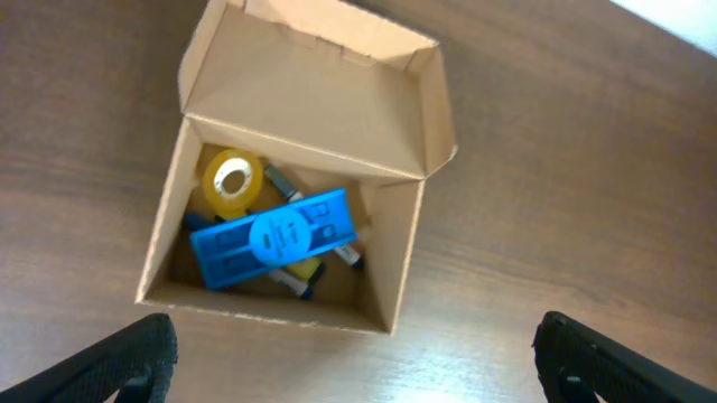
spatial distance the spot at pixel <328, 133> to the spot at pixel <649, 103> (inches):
21
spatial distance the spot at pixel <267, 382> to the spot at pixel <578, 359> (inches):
14
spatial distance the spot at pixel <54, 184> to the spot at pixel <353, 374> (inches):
13
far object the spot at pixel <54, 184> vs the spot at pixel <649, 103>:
spot at pixel <649, 103>
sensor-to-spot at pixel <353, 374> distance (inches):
15
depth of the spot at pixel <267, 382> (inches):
14
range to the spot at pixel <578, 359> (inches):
3
